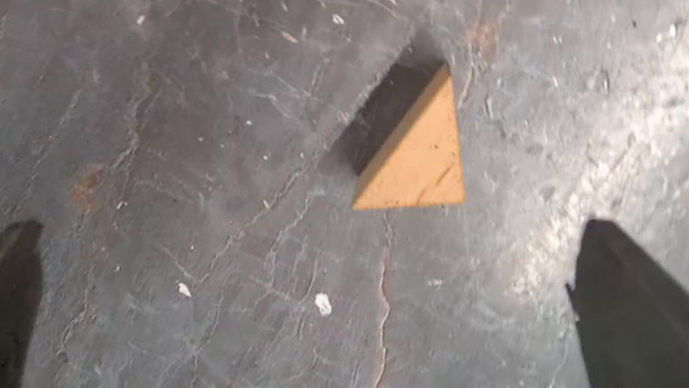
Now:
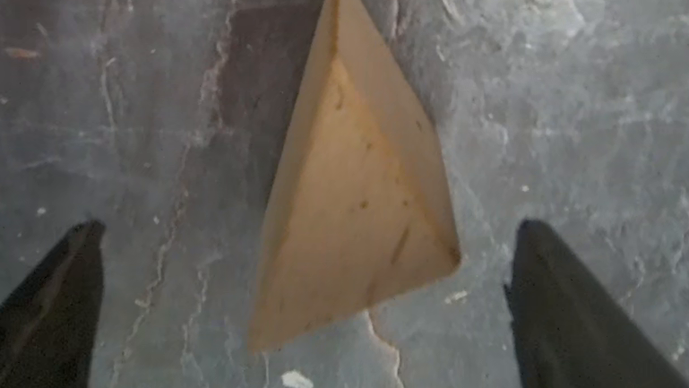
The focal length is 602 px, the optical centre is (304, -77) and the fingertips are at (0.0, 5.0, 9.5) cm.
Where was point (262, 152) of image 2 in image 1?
[372, 140]
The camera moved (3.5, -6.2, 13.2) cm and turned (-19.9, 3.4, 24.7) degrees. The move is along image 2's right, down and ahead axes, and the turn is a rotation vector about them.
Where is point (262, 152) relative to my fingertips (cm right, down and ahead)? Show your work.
Same point in image 1: (372, 140)
Lens distortion: small
With the camera's turn undone = (372, 140) rotated by (19.9, -3.4, -24.7) degrees = (370, -110)
Disparity in y = -110 − 152 = -262 px
Pixels from centre = -110 − (-77) = -33 px
Depth = (focal length × move down − pixels from centre × move ahead) ÷ disparity = (602 × (-6.2) − (-33) × 13.2) ÷ (-262) = (-3732.4 − (-435.6)) ÷ (-262) = -3296.8 ÷ (-262) = 12.6 cm
Right of the camera ≈ -0.9 cm
Down from the camera ≈ 4.5 cm
Offset = (right, down, depth) − fingertips = (-0.9, 4.5, 12.6) − (0.0, 5.0, 9.5) = (-0.9, -0.5, 3.1) cm
Between the fingers? no
